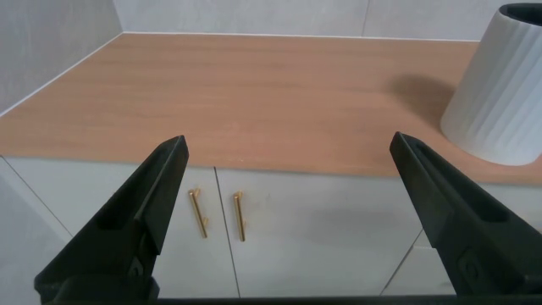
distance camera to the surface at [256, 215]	21.0 inches
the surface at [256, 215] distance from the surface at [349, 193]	7.2 inches
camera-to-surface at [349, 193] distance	18.2 inches
